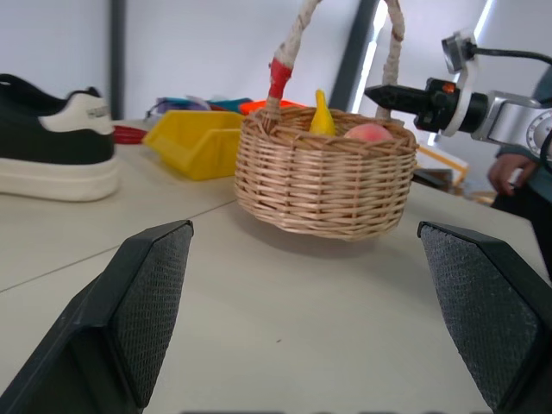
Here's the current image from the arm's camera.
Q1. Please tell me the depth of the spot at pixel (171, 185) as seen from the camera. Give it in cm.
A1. 46.3 cm

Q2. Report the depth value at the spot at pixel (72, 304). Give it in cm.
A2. 6.3 cm

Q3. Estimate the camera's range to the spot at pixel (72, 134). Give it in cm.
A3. 34.8 cm

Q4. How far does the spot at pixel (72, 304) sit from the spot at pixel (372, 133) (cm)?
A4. 34.0 cm

